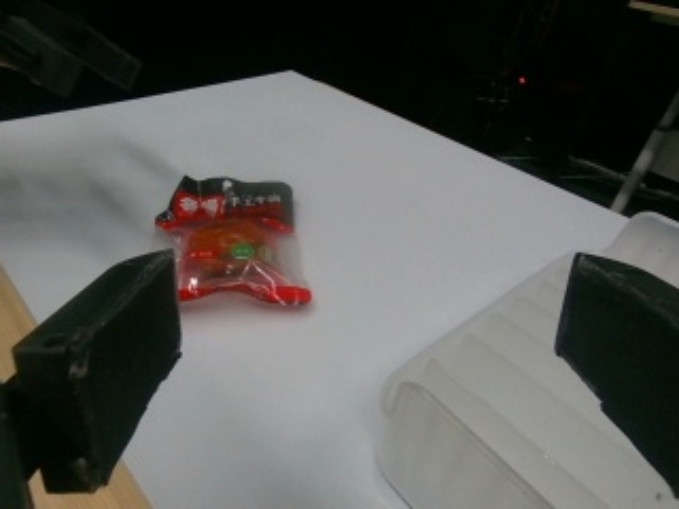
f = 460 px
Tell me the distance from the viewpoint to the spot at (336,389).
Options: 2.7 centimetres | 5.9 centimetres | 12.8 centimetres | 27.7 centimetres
27.7 centimetres
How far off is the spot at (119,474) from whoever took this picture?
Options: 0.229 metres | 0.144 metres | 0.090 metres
0.229 metres
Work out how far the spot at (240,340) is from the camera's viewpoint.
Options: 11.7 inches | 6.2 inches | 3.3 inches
11.7 inches
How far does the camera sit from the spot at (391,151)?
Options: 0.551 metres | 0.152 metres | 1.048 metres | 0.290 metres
0.551 metres
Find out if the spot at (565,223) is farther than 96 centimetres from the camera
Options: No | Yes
No
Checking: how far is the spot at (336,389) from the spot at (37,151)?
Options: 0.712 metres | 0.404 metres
0.404 metres
